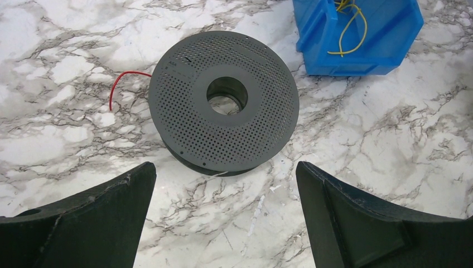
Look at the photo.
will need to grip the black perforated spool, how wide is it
19.6 cm
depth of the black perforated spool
32.7 cm
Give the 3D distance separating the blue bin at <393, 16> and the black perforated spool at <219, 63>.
30.2 cm
